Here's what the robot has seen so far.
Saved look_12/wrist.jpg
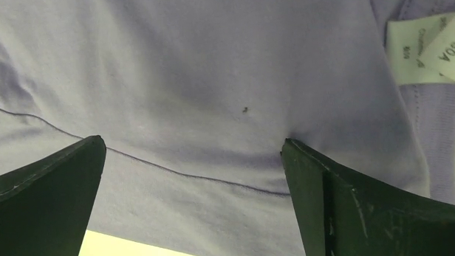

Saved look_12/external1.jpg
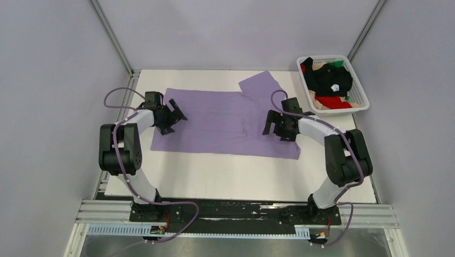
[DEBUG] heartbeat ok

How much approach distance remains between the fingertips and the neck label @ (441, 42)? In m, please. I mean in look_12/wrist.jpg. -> 0.006 meters
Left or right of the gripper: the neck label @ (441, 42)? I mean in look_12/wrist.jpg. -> right
